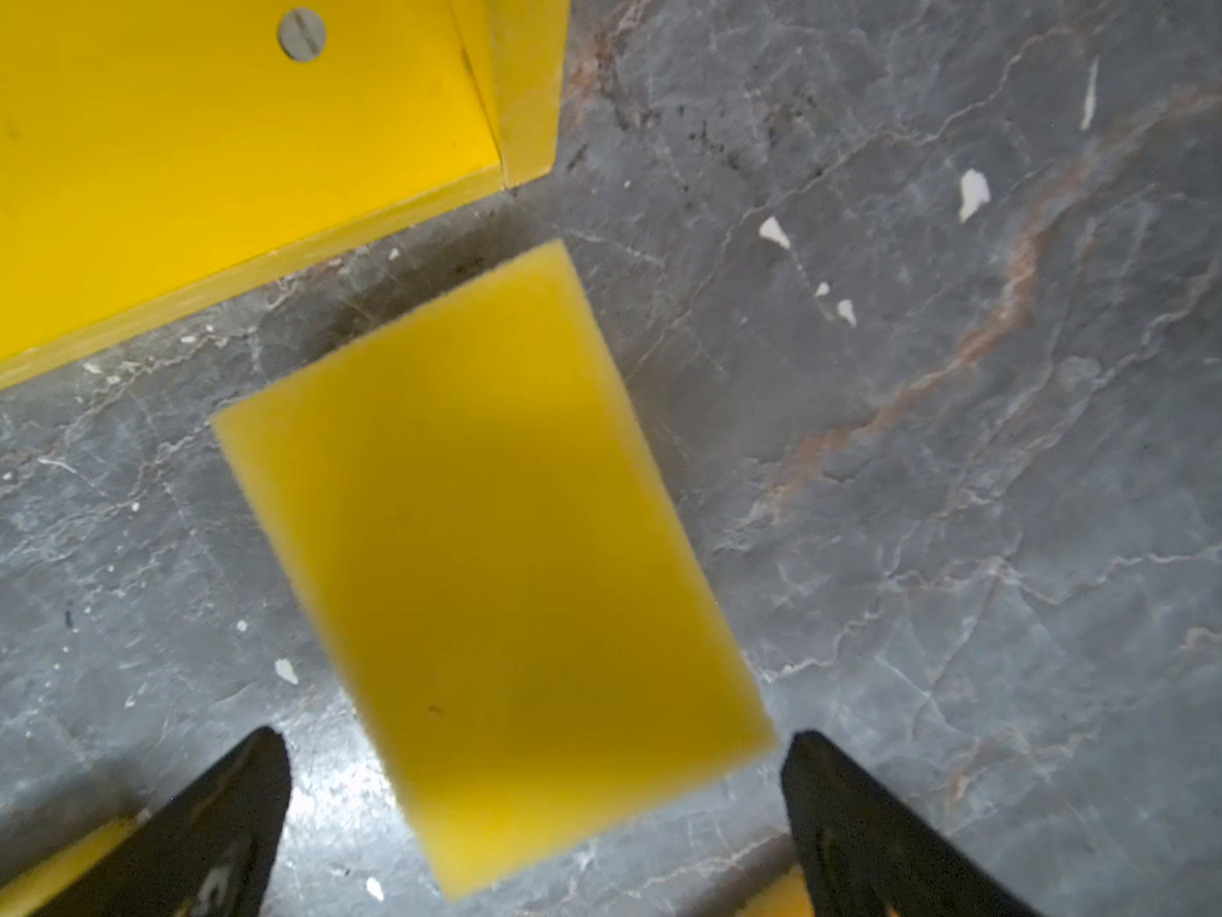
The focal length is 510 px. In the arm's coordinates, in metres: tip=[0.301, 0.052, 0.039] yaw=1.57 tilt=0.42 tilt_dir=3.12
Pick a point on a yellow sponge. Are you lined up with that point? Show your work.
Yellow sponge: at (447, 472)
Going straight down, the gripper lands at: (549, 752)
Gap right in the picture ≈ -0.019 m
Gap up in the picture ≈ 0.049 m
Picture right, in the arm's axes = (cos(yaw), sin(yaw)) = (cos(1.57), sin(1.57)) = (0.001, 1.000)
Picture up, in the arm's axes = (-sin(yaw), cos(yaw)) = (-1.000, 0.001)
Move = gap right · picture right + gap up · picture up = -0.019 · (0.001, 1.000) + 0.049 · (-1.000, 0.001) = (-0.049, -0.019) m
Target = tip + move = (0.301, 0.052) + (-0.049, -0.019) = (0.252, 0.033) m
Distance to move = √((-0.049)² + (-0.019)²) = 0.053 m
Lined up (within 0.02 m)? 0.053 ≥ 0.02, so no
